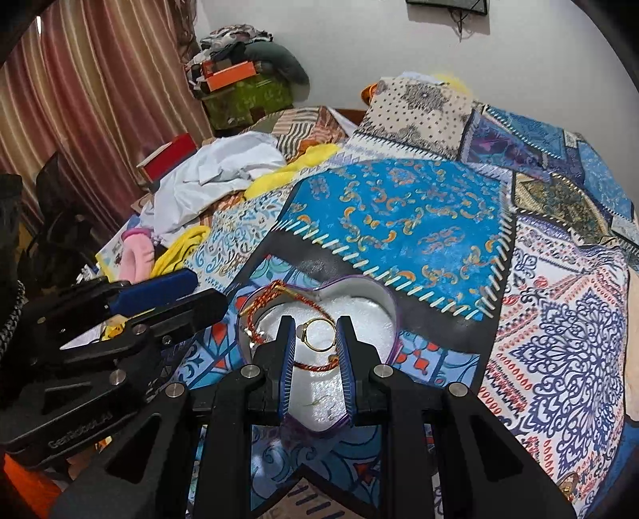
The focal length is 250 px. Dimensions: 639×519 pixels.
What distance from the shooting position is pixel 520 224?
0.18 meters

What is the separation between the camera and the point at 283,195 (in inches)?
10.18

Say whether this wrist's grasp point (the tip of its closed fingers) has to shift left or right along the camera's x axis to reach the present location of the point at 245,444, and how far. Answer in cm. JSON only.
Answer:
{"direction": "left", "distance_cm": 1.8}

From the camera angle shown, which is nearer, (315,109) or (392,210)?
(392,210)

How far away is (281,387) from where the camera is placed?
0.241 feet

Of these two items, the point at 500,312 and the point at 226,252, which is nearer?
the point at 500,312

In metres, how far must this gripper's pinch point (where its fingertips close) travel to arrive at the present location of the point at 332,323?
0.03

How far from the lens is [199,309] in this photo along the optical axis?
0.359 feet

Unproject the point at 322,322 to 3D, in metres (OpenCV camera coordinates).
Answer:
(0.007, 0.037, 0.154)

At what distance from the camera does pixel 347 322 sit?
0.368ft

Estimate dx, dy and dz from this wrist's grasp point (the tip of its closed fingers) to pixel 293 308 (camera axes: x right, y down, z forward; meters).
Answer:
(-0.013, -0.007, 0.035)

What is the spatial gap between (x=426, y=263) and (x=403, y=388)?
145 mm

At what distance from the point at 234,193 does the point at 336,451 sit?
59.0 centimetres

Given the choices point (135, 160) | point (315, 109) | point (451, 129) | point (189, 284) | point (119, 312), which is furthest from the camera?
point (135, 160)

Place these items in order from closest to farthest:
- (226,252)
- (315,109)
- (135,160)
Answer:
(226,252), (315,109), (135,160)

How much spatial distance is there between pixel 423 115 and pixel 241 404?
539mm

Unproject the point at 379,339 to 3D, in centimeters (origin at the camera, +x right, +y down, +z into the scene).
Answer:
(3.9, 4.4, 13.5)

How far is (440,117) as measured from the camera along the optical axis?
384 millimetres

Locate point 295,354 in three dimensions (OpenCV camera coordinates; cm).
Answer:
(-0.9, 5.5, 14.2)

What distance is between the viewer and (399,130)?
42.1 cm

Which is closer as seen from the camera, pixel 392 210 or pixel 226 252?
pixel 392 210

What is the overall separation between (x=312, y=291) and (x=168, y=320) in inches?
3.69

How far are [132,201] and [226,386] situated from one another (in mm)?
1704

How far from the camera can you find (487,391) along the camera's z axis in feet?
0.33

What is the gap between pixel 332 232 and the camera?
213 mm

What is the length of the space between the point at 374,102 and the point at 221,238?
1.487ft

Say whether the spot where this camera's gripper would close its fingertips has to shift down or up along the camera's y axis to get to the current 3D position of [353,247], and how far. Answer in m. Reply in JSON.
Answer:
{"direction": "up", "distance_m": 0.050}
